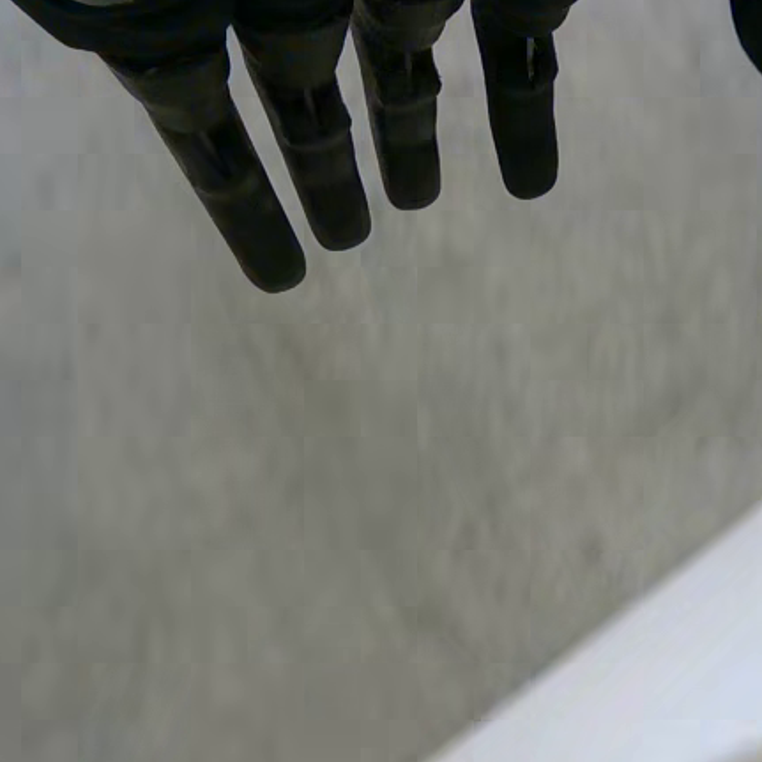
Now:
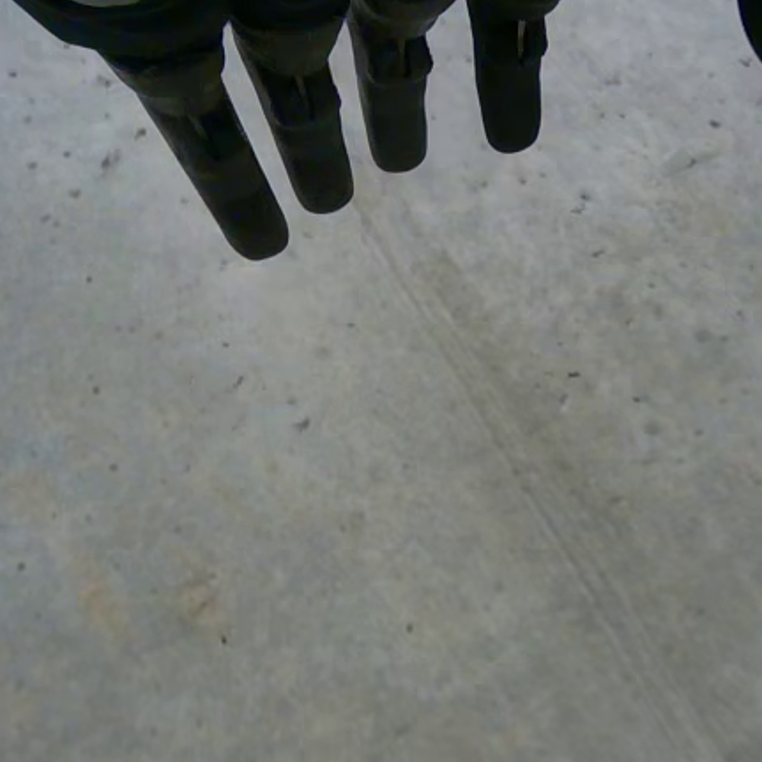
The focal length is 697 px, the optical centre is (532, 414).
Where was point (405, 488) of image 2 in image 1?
[125, 346]
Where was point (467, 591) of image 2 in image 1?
[179, 451]
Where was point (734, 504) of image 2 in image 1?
[446, 406]
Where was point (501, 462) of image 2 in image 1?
[231, 335]
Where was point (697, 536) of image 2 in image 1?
[408, 428]
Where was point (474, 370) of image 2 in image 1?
[216, 242]
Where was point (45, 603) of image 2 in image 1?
out of view
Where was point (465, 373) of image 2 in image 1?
[206, 243]
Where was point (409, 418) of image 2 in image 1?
[138, 276]
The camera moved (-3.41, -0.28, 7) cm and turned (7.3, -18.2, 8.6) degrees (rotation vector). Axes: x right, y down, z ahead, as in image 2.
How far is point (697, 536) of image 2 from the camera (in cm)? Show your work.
In image 1: (408, 428)
Lens distortion: small
Corrected for the turn = (408, 428) rotated by (-7.3, 18.2, -8.6) degrees = (641, 519)
Disparity in x = 641 − 697 = -56 px
Pixels from centre = 641 − 532 = 109 px
Depth = (focal length × move right − pixels from centre × move ahead) / disparity = (697 × (-3.41) − 109 × 7) / (-56) = (-2376.77 − 763) / (-56) = -3139.77 / (-56) = 56.1 cm
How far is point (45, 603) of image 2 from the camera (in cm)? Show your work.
In image 1: out of view, so can't triangulate
Estimated depth ≈ 45.1 cm
